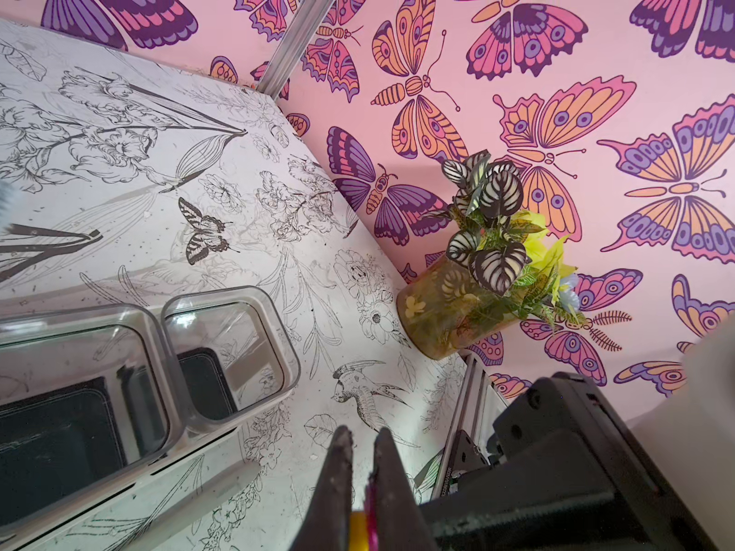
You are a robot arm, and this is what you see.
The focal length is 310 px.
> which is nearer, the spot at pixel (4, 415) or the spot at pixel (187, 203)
the spot at pixel (4, 415)
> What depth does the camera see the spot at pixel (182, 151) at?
41.3 cm
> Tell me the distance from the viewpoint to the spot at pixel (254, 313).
23.2 cm
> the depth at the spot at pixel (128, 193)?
32.7 cm
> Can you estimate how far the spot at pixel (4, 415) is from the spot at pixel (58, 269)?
11.3 cm
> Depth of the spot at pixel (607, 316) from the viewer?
56.1 cm
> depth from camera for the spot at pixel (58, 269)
24.8 cm
